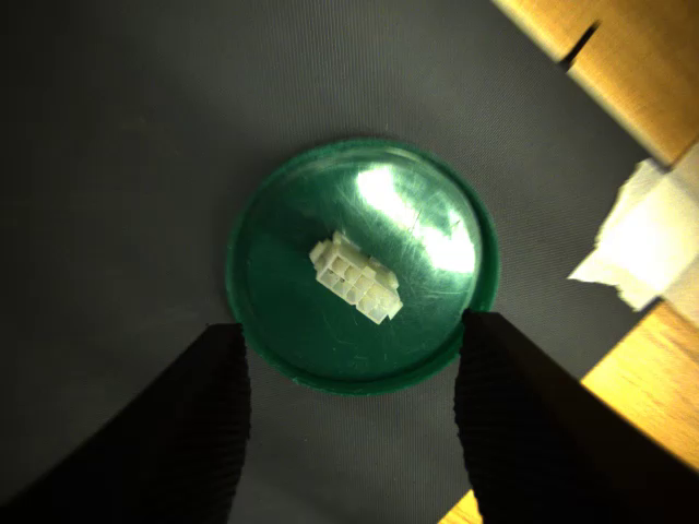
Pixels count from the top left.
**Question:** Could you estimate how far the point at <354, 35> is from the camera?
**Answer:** That's 16.1 cm.

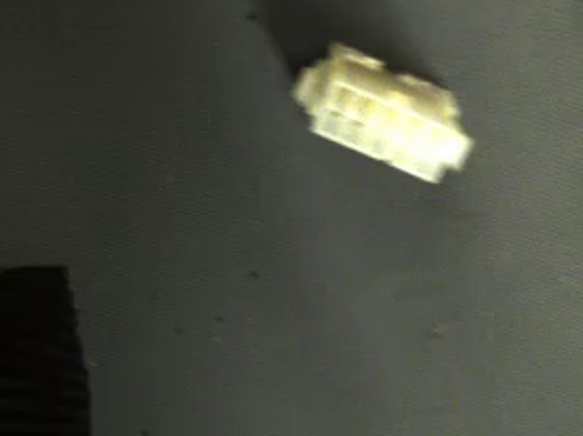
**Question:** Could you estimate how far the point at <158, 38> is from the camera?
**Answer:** That's 22.1 cm.

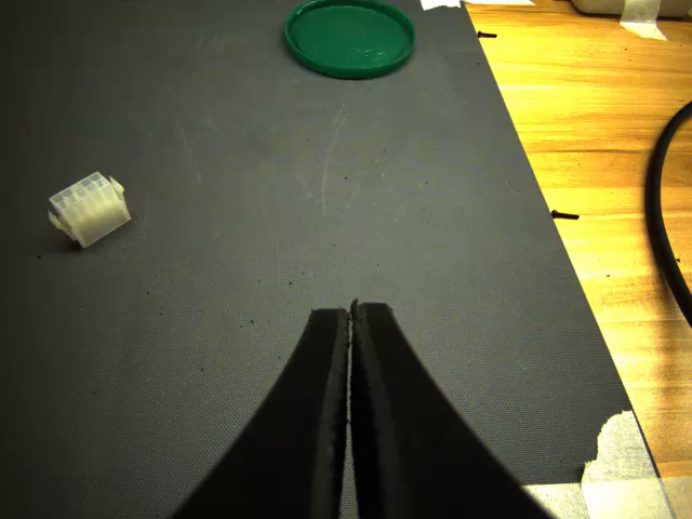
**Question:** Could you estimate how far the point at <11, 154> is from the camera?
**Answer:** That's 34.4 cm.

